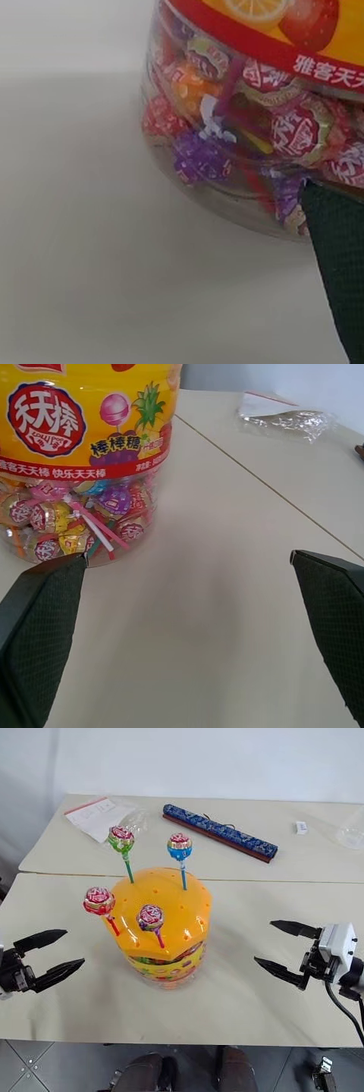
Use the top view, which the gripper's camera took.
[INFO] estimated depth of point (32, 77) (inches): 8
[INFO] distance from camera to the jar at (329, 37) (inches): 5
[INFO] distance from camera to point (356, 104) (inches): 6
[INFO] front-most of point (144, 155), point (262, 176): point (262, 176)
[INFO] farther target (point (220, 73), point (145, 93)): point (145, 93)
